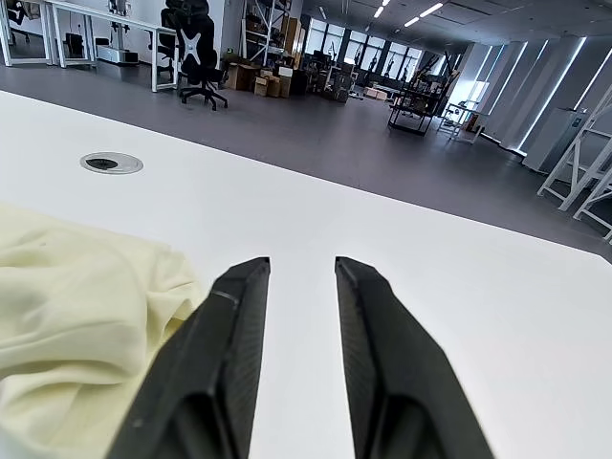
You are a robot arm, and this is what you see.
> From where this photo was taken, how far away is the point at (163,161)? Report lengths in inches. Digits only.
14.3
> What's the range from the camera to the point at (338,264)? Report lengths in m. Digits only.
0.091
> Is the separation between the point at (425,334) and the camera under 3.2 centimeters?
No.
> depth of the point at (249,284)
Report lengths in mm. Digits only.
75
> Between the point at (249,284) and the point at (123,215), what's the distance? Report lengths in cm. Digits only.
24.5
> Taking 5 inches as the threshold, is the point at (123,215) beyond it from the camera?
Yes.
